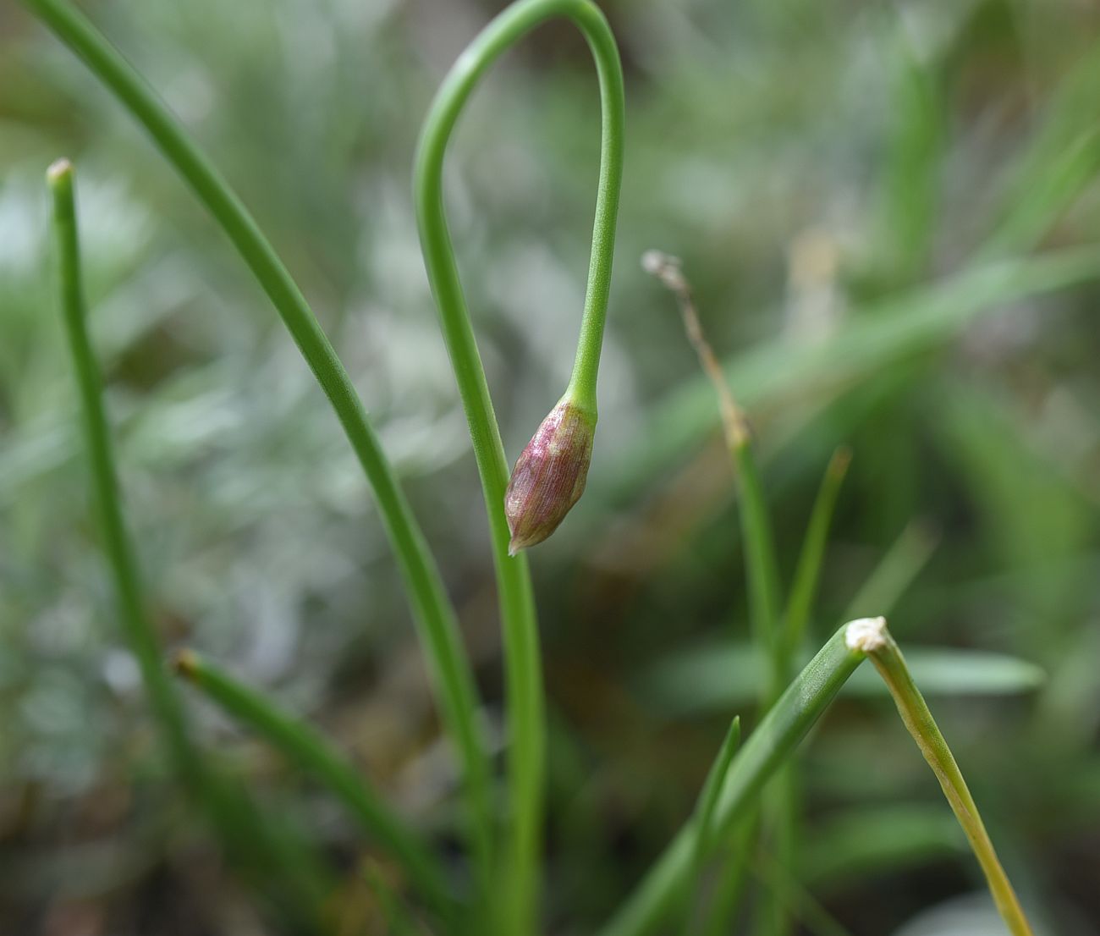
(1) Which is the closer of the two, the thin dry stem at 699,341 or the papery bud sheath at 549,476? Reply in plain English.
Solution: Comparing the thin dry stem at 699,341 and the papery bud sheath at 549,476, the smaller distance from the camera belongs to the papery bud sheath.
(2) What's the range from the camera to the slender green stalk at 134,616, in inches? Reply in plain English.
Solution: From where the picture was taken, the slender green stalk at 134,616 is about 6.8 in away.
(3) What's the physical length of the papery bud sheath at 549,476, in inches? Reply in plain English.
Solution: The object referred to as the papery bud sheath at 549,476 is roughly 0.5 in long.
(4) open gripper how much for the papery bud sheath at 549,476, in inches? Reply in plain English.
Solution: To grasp the papery bud sheath at 549,476, the gripper must open about 0.2 in.
